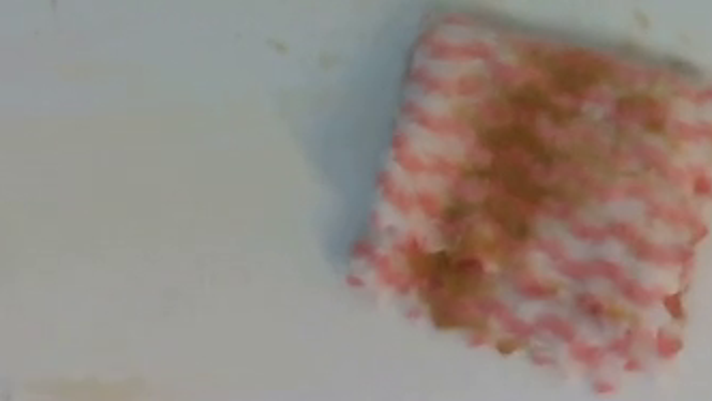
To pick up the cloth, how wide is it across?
~110mm
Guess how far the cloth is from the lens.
~437mm
